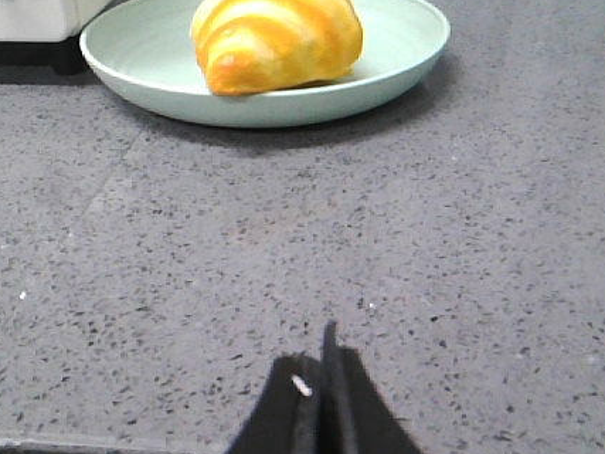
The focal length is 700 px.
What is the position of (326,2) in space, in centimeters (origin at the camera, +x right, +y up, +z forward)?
(1.1, 10.3, 32.0)

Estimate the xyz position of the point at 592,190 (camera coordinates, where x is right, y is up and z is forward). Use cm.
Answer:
(11.6, 1.4, 28.0)

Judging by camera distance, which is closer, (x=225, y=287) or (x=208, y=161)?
(x=225, y=287)

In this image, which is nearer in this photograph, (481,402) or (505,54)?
(481,402)

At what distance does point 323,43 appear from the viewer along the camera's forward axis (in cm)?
31.5

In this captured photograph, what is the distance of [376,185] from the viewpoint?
0.947ft

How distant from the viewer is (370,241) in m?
0.255

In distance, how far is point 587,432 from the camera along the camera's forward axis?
0.181 m

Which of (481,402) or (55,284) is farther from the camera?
(55,284)

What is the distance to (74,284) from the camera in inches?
9.40

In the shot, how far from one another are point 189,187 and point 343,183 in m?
0.065

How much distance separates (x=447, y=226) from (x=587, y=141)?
0.101 m

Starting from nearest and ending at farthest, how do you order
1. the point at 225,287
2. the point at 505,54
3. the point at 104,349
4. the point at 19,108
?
the point at 104,349, the point at 225,287, the point at 19,108, the point at 505,54

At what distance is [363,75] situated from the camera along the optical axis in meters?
0.373

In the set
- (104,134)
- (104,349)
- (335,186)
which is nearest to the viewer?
(104,349)

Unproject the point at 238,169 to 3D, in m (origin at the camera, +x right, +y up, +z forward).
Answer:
(-0.028, 0.025, 0.303)

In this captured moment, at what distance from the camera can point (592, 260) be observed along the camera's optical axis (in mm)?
242

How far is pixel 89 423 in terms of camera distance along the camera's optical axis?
188 mm

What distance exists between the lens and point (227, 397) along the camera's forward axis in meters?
0.194

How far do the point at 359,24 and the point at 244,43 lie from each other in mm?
69

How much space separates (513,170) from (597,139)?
5.2cm

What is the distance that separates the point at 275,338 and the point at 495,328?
6.7 centimetres

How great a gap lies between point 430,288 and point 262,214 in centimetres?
7.5
